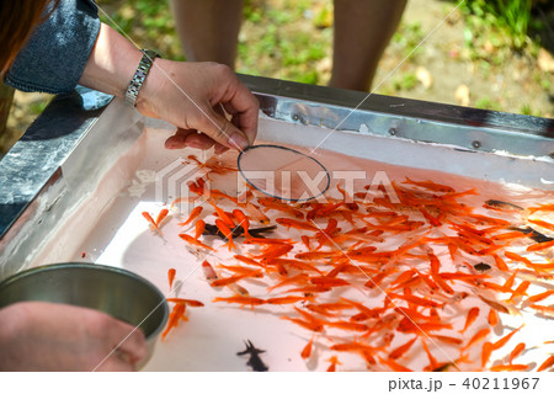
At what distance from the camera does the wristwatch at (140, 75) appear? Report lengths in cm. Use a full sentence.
In this image, the depth of the wristwatch at (140, 75) is roughly 84.1cm.
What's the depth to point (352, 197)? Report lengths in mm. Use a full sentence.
The estimated depth of point (352, 197) from the camera is 875mm.
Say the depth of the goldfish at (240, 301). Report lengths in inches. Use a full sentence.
Relative to the camera, the goldfish at (240, 301) sits at a depth of 30.4in.
